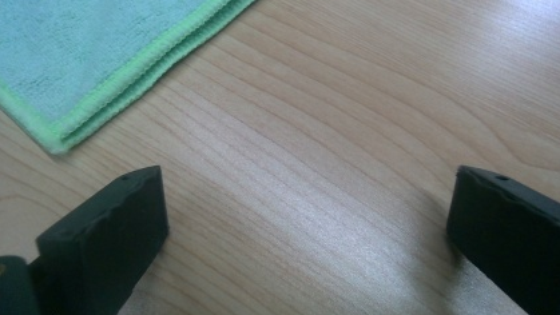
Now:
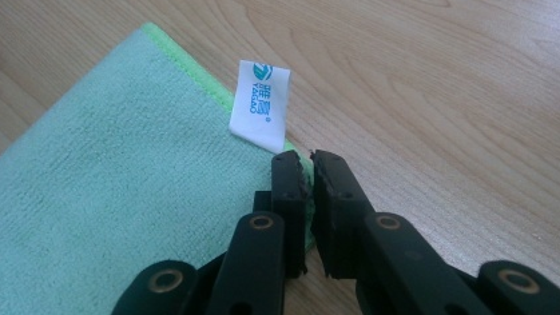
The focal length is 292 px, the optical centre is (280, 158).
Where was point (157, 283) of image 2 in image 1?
on the gripper
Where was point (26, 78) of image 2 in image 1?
out of view
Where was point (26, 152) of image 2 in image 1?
out of view
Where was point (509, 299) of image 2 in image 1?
on the gripper
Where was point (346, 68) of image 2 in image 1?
out of view
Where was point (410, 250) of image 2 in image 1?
on the gripper
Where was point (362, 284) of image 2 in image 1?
on the gripper
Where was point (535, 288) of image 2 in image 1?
on the gripper
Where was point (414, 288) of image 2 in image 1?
on the gripper
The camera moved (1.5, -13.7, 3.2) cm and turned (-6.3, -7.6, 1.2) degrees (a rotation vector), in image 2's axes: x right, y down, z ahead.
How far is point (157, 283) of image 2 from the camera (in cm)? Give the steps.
Same point in image 1: it moves with the camera, so can't triangulate
Estimated depth ≈ 5.5 cm
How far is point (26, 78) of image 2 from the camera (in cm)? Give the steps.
Same point in image 1: out of view, so can't triangulate
Estimated depth ≈ 15.6 cm
